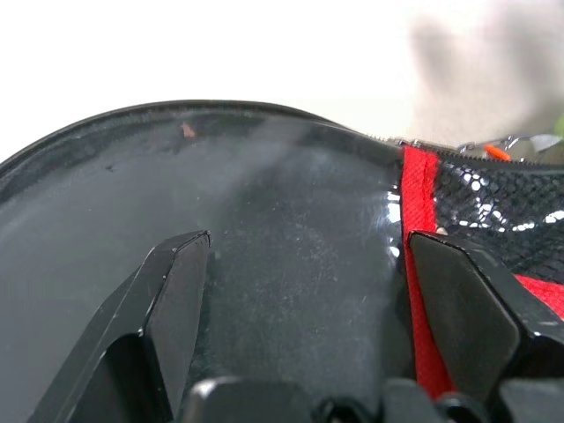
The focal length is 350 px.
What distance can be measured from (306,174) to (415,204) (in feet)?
0.127

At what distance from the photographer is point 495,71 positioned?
16.9 cm

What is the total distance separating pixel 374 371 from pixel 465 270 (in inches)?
1.49

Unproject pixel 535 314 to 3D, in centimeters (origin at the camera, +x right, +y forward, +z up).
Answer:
(4.6, 6.1, -1.8)

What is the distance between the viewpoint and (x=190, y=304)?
0.281 ft

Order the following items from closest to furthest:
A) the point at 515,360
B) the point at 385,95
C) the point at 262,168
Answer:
1. the point at 515,360
2. the point at 262,168
3. the point at 385,95

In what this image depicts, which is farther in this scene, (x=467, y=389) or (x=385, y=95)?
(x=385, y=95)

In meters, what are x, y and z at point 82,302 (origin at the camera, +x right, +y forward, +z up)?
(-0.060, 0.105, -0.027)

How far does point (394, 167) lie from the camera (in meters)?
0.121

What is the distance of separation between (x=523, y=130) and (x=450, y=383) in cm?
12.0

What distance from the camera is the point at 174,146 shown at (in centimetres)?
13.5

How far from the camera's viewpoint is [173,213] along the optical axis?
0.121 metres

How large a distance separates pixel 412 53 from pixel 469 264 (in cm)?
14.7

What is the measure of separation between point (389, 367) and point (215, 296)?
5.3cm

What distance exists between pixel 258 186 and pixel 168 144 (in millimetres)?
41

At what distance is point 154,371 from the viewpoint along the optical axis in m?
0.062

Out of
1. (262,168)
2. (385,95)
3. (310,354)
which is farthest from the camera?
(385,95)

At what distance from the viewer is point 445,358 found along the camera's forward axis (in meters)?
0.084

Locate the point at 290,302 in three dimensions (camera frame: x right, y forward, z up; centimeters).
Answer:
(0.3, 10.4, -2.6)

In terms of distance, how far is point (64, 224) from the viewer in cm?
11.9

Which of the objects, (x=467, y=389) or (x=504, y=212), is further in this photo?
(x=504, y=212)

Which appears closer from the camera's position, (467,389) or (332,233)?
(467,389)

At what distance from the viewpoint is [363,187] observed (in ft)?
0.396
